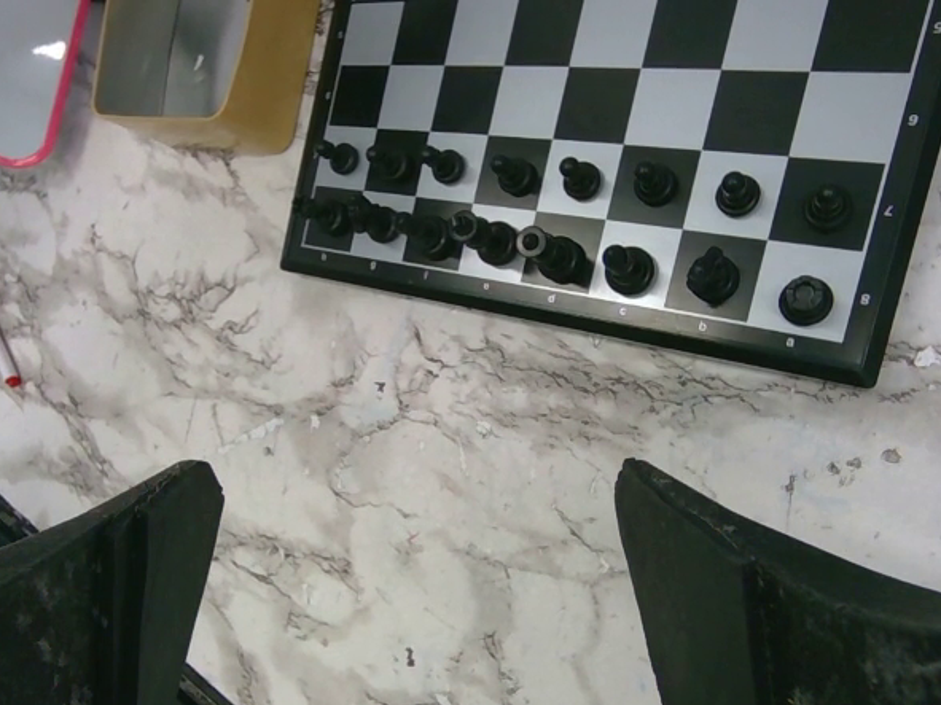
Input: What's the horizontal offset of the board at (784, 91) from the tool tip in this view? Give it in centimetres. Count right as positive.
Output: 13.6
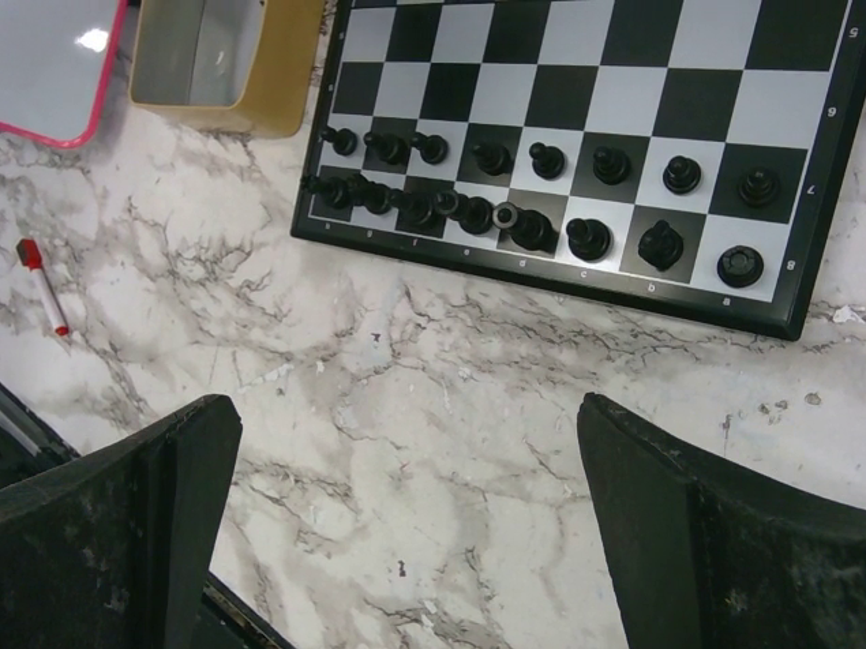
Input: What's the horizontal offset of the board at (722, 82) from the tool tip in this view? Give it in centimetres. Use signs: + is right.
Output: 13.6
